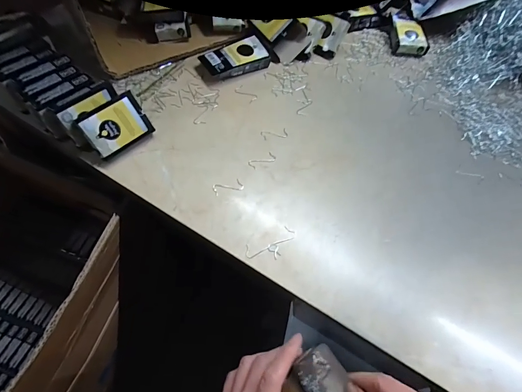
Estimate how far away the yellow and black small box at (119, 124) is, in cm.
37.7
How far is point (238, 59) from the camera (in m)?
0.466
